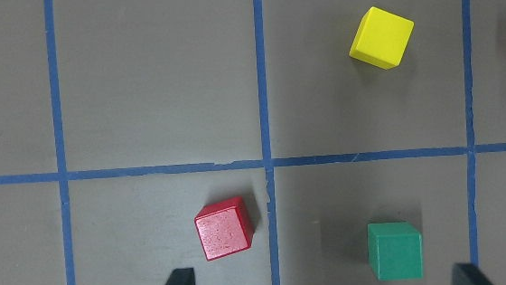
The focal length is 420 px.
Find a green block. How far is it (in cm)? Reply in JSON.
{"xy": [394, 250], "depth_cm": 45.0}
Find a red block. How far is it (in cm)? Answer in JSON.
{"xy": [223, 228], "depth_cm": 44.2}
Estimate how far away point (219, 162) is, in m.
0.49
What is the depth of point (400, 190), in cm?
49.9
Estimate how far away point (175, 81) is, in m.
0.49
